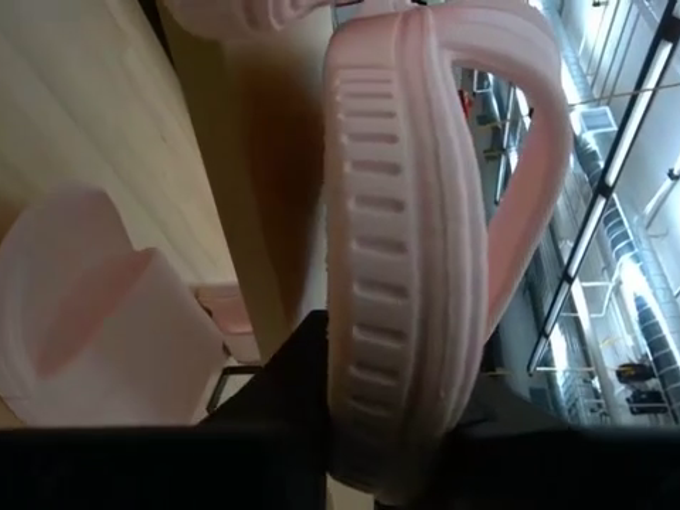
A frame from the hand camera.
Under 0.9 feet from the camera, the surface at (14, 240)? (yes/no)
Yes.

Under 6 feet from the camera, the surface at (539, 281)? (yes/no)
No.

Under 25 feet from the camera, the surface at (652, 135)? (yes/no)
Yes.

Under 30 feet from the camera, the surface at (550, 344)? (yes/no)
Yes.

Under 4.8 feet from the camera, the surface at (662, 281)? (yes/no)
No.

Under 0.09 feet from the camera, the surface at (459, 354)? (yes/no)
No.

